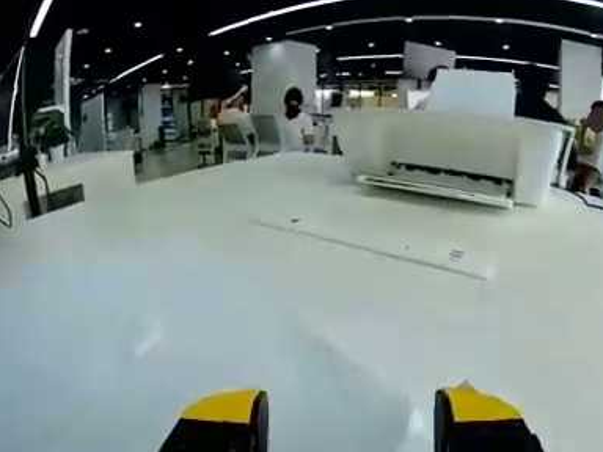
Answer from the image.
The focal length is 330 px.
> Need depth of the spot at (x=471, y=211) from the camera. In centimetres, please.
43.0
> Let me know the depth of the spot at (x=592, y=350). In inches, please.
5.5
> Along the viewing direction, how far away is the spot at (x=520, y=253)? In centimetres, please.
28.9
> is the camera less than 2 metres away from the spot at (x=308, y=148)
no
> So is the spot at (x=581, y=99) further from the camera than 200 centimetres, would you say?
yes
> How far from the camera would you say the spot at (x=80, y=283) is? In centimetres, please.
26.7
